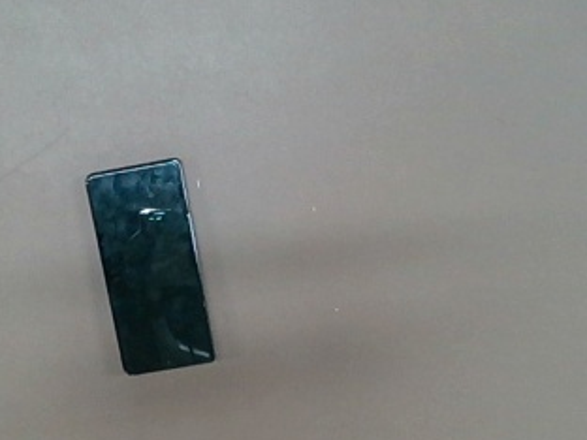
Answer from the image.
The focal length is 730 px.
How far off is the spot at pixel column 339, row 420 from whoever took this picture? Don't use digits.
Fifty-eight centimetres

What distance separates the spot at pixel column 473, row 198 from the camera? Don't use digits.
Fifty-eight centimetres

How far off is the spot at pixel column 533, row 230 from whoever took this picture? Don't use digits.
Fifty-nine centimetres

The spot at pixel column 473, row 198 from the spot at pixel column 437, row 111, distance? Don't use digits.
Seven centimetres

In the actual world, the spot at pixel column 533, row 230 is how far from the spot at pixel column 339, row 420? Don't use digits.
Twenty-one centimetres

